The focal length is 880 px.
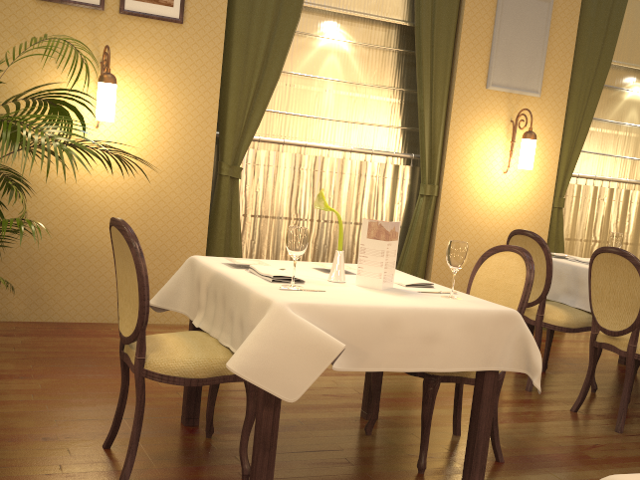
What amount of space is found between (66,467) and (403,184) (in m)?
4.17

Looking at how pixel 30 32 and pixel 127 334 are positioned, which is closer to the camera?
pixel 127 334

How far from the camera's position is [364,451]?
3.83 meters

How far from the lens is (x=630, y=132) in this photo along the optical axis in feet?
25.7

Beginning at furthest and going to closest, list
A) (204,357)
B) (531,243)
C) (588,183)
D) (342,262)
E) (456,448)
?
1. (588,183)
2. (531,243)
3. (456,448)
4. (342,262)
5. (204,357)

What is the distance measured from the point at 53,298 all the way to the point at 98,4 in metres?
1.89

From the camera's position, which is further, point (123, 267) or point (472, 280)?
point (472, 280)

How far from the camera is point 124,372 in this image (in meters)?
3.50

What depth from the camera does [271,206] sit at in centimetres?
650

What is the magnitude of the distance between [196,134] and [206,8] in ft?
2.71

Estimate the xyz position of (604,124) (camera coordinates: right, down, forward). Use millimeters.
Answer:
(2480, -999, 7705)

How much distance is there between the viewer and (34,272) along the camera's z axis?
5709 mm

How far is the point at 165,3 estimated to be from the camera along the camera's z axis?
582cm

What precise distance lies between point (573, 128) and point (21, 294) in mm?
4507

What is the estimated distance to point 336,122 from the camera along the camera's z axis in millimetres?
6680

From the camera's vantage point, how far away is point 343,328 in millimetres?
3090

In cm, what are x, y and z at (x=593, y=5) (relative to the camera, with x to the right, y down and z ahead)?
(222, -190, 723)

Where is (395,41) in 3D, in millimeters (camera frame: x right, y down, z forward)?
(576, -1504, 6788)

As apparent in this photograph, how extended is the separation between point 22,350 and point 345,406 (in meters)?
1.89

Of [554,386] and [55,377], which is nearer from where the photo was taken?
[55,377]

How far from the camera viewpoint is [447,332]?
3262 millimetres

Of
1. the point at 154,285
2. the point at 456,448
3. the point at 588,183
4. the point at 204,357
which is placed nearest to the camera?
the point at 204,357

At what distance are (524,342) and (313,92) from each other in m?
3.61
